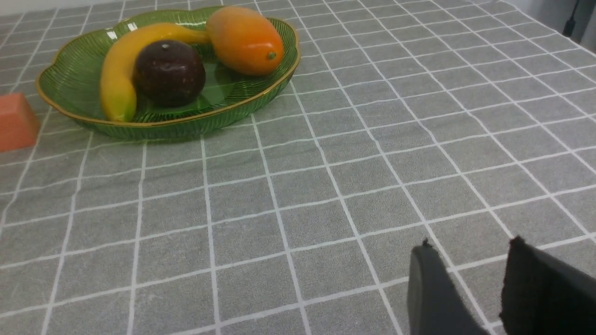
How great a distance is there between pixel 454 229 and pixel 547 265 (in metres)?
0.194

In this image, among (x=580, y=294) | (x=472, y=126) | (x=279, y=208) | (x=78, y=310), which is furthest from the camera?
(x=472, y=126)

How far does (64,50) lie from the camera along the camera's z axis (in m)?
0.428

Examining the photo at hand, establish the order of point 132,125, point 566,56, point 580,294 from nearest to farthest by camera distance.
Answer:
point 580,294, point 132,125, point 566,56

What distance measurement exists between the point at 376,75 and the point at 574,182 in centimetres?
21.4

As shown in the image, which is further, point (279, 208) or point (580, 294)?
point (279, 208)

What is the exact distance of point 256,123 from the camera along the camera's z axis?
39.1 centimetres

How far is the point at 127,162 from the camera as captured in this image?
355 millimetres

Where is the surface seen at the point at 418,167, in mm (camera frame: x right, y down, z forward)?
(88, -6, 333)

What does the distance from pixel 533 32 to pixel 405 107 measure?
0.233 metres

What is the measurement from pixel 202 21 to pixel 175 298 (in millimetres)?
365

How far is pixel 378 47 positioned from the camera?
0.498 m

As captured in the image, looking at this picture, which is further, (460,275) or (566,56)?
(566,56)

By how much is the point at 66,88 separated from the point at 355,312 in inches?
13.71

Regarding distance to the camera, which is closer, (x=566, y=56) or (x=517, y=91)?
(x=517, y=91)

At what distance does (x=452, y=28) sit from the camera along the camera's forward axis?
52.7 cm

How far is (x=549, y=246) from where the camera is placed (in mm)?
269

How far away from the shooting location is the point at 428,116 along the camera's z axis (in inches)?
15.18

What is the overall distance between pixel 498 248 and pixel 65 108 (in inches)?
14.56

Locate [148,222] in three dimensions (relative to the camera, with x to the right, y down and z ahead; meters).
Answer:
(-0.113, 0.034, 0.302)

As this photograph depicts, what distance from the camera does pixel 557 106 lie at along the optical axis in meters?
0.387

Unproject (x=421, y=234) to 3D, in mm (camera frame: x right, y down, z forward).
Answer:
(76, 39, 281)

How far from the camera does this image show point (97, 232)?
0.973 ft
